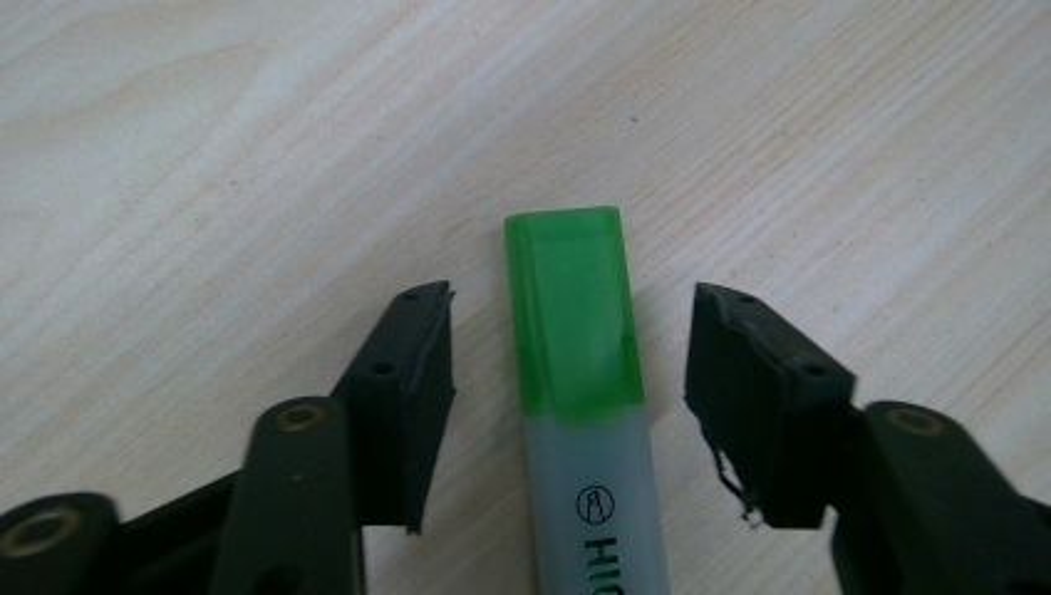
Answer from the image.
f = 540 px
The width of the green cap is 23 millimeters.
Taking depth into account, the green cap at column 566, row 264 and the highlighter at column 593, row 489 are 43 millimeters apart.
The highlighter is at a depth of 100 millimeters.
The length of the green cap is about 41 millimeters.
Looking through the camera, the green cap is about 105 millimeters away.
